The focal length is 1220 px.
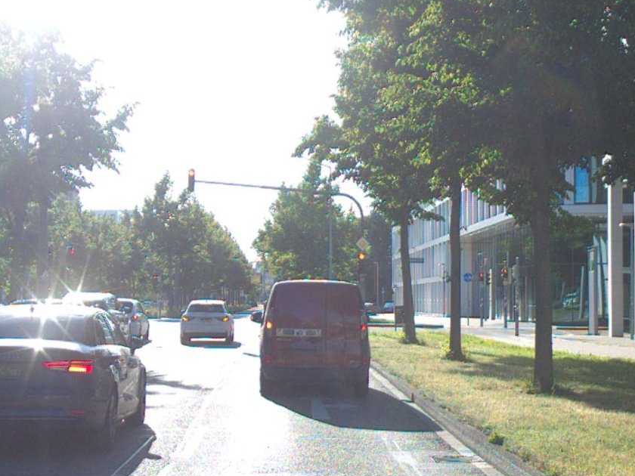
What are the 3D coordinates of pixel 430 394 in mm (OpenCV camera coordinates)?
(1617, 2137, 17373)

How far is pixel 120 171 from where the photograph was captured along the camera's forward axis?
39.1m

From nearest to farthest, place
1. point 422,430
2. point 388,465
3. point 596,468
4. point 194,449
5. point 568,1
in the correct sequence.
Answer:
point 596,468 < point 388,465 < point 194,449 < point 422,430 < point 568,1

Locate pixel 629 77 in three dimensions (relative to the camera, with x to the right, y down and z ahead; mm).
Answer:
(4977, -2446, 19450)

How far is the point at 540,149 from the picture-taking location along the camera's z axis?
19.2 meters

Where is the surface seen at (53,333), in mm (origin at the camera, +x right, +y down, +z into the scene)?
(-2470, 855, 11496)

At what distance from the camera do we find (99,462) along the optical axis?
10867 millimetres

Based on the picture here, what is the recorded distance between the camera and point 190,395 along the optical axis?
17968mm

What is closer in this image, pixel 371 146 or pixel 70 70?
pixel 371 146

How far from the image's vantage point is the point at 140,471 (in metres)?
10.4

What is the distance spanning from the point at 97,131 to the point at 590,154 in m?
22.6

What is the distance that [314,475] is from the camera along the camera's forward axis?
10111mm

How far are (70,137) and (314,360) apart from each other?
21.9m

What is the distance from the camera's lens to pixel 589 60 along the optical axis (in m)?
16.8

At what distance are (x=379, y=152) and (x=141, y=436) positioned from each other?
742 inches

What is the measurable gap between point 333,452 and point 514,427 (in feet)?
6.79

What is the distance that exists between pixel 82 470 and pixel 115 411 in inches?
77.8

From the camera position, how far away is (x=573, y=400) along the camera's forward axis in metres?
16.0

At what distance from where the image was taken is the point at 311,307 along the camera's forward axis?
18.8 metres

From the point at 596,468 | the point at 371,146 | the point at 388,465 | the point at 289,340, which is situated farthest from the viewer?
the point at 371,146

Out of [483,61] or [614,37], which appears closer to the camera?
[614,37]

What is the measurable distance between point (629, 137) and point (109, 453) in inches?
362
